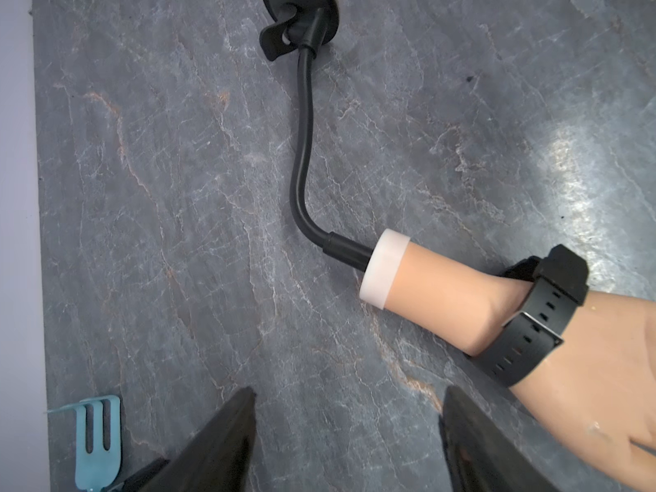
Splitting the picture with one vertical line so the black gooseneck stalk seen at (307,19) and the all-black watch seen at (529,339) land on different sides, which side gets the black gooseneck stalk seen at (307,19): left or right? Left
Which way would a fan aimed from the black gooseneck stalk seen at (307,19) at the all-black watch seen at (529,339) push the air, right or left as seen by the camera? Right
